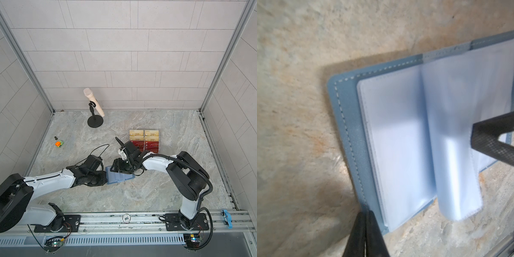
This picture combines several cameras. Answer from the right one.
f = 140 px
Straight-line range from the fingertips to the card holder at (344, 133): 5.6 cm.
